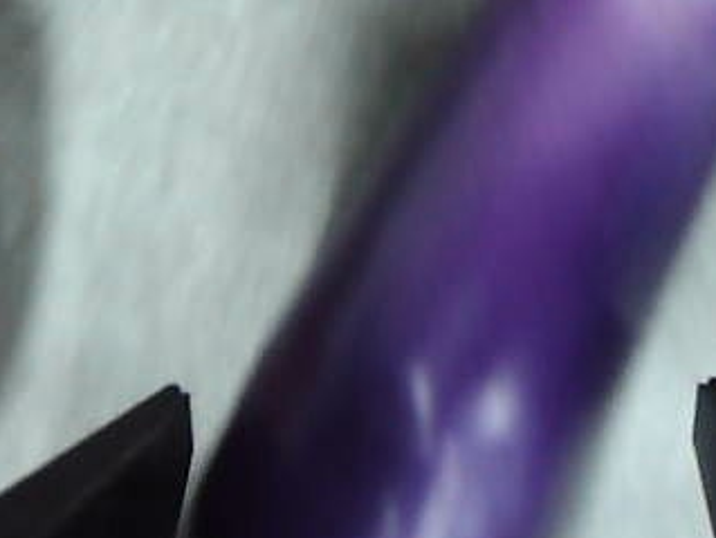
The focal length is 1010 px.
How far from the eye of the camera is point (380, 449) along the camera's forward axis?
0.10m

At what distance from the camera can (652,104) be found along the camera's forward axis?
0.371 ft

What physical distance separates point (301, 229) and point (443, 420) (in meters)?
0.05

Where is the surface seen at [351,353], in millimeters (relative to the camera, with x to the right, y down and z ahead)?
(-1, 9, 109)

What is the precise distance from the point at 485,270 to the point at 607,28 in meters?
0.03

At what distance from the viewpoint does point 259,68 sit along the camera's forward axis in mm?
146

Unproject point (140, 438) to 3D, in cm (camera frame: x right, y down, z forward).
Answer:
(-2.2, 1.7, 11.0)

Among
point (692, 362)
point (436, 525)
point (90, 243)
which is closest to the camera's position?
point (436, 525)

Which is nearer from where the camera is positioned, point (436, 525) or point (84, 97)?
point (436, 525)

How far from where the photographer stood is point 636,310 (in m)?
0.12

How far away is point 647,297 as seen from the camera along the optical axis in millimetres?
119

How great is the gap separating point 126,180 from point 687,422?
0.296ft

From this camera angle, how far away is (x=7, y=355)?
0.561ft

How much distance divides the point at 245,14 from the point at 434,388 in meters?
0.07

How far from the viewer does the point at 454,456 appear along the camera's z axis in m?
0.10

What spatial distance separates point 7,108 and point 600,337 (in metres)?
0.10

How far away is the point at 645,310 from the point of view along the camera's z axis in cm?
12.0

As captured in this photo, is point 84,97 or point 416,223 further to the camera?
point 84,97

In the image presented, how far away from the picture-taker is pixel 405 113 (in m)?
0.14

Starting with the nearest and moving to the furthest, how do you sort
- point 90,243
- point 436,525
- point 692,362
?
point 436,525 < point 692,362 < point 90,243

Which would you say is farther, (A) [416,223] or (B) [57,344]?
(B) [57,344]

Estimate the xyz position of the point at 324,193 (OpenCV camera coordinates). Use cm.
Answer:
(-0.5, -1.1, 14.9)

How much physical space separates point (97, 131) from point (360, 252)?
59mm
